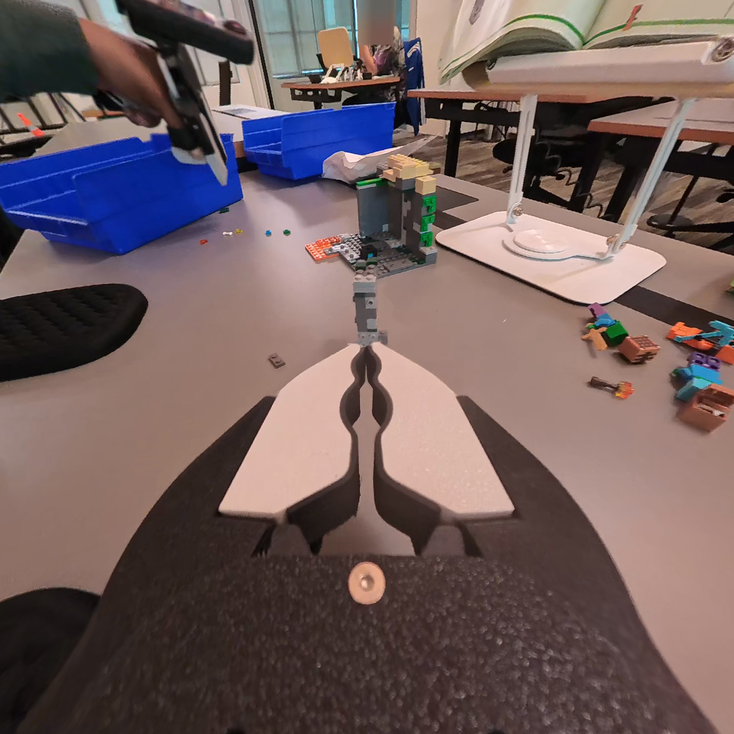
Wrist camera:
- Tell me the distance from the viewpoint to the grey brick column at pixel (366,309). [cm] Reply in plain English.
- The grey brick column at pixel (366,309) lies at roughly 23.3 cm from the camera.
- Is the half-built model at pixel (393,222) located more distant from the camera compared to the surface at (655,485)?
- yes
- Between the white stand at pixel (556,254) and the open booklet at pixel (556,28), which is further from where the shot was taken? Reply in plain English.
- Ranking the open booklet at pixel (556,28) and the white stand at pixel (556,254) by depth, the farther comes out as the white stand.
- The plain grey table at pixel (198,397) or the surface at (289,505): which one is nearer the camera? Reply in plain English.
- For the plain grey table at pixel (198,397) versus the surface at (289,505), closer to the camera is the surface at (289,505).
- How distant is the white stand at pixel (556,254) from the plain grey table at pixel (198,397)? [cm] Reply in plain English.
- In the real scene, the plain grey table at pixel (198,397) and the white stand at pixel (556,254) are separated by 39.9 cm, point to point.
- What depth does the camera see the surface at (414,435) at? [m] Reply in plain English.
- In this image, the depth of the surface at (414,435) is roughly 0.082 m.
